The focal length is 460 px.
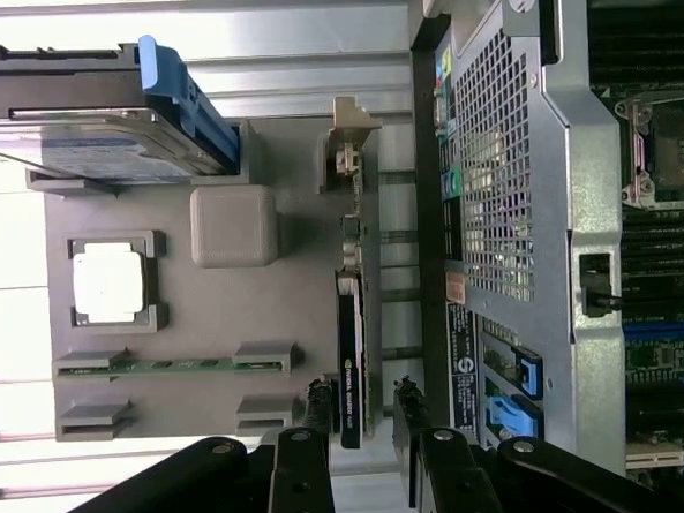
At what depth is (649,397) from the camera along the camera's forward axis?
294 mm

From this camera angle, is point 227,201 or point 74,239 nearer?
point 227,201

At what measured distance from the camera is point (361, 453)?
0.31 meters

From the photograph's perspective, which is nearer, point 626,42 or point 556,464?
point 556,464

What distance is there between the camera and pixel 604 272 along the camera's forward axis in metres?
0.14

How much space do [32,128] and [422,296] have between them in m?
0.22

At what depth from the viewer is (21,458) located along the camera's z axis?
0.31m

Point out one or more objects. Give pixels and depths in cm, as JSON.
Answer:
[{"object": "gpu", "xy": [351, 368], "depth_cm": 22.7}]

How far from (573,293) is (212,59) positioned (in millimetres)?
267

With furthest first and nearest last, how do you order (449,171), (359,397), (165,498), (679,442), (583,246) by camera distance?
1. (679,442)
2. (449,171)
3. (359,397)
4. (583,246)
5. (165,498)

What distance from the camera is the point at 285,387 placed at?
30.1 centimetres

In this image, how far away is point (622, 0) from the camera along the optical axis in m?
0.28

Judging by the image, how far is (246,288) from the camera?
11.78 inches

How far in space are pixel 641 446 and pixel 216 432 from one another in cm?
27.9

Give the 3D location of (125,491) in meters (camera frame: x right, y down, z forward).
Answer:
(-0.040, 0.043, 0.082)

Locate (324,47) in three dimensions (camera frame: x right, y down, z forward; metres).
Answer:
(-0.011, -0.139, 0.303)

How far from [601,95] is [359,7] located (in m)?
0.17

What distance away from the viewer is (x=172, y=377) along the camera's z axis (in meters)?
0.30
